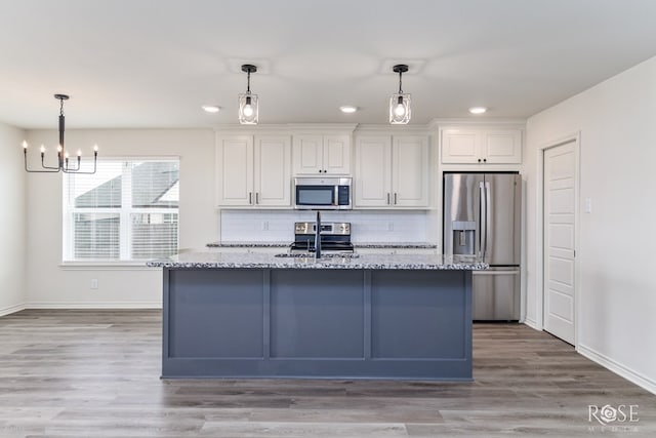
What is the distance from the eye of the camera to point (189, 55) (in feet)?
9.61

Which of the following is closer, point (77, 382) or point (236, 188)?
point (77, 382)

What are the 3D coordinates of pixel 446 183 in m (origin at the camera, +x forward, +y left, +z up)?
(4.81, -1.37, 0.42)

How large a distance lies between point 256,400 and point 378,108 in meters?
3.03

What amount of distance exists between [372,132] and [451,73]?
1969 millimetres

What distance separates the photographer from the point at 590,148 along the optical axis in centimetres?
364

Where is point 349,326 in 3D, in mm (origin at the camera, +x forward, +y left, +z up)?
(3088, -156, -800)

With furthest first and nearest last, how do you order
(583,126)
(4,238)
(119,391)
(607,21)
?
(4,238)
(583,126)
(119,391)
(607,21)

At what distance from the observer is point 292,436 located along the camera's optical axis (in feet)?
7.54

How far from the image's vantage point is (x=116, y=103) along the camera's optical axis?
4.18 metres

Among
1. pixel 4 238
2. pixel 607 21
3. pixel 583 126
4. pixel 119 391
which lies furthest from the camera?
pixel 4 238

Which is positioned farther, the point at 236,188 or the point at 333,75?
the point at 236,188

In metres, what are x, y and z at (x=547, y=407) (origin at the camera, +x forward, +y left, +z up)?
(2.65, -1.40, -1.20)

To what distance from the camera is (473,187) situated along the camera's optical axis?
475 centimetres

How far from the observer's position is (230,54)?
9.59ft

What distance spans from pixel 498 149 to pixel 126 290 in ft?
16.4

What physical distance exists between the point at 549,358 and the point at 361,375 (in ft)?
5.76

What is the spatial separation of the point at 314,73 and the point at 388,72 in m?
0.59

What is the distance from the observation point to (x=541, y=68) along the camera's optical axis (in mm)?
3180

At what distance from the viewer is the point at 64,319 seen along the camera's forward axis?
4.86m

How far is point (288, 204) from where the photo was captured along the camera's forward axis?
5.20 meters

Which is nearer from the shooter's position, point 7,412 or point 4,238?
point 7,412

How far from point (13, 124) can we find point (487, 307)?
6.13 metres
